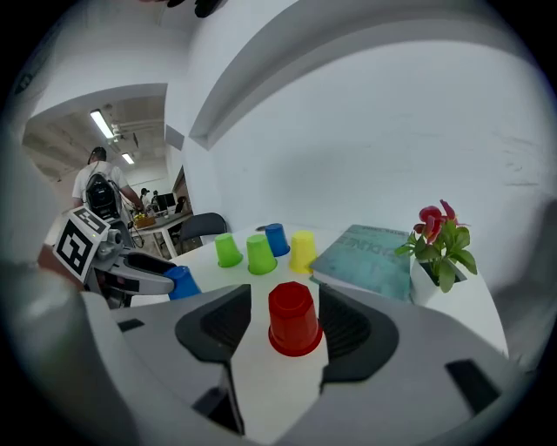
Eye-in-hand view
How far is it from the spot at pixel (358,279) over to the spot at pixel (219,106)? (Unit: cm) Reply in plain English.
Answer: 102 centimeters
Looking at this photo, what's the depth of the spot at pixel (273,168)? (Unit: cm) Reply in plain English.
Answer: Depth: 55 centimeters.
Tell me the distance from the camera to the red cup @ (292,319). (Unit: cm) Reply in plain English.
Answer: It's roughly 9 centimeters from the lens.
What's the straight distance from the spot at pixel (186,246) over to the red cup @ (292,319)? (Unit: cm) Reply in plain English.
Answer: ~313 centimeters
